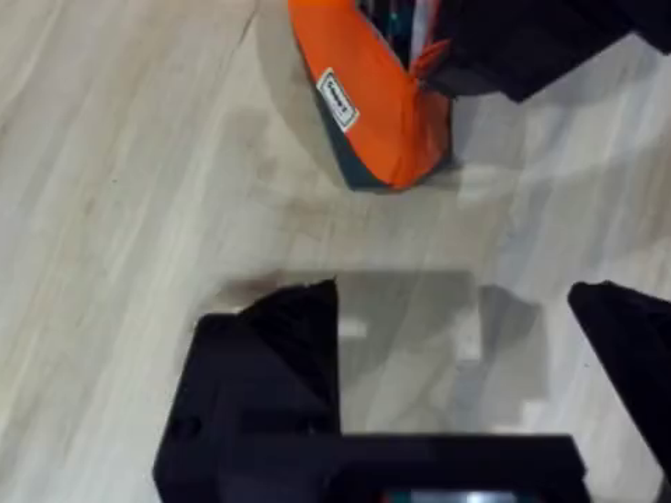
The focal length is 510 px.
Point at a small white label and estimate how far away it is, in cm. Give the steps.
Pixel: (345, 112)
Opposite edges: (322, 76), (353, 125)
Size in pixels = √((353 - 322)² + (125 - 76)²) = 58 px
Physical size ≈ 3.8 cm
Depth = focal length × physical size / size in pixels = 510 × 3.8 / 58 = 33.4 cm
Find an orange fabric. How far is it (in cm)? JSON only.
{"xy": [397, 134], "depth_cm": 29.3}
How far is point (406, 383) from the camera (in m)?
0.348
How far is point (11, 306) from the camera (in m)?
0.359
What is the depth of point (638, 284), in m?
0.355
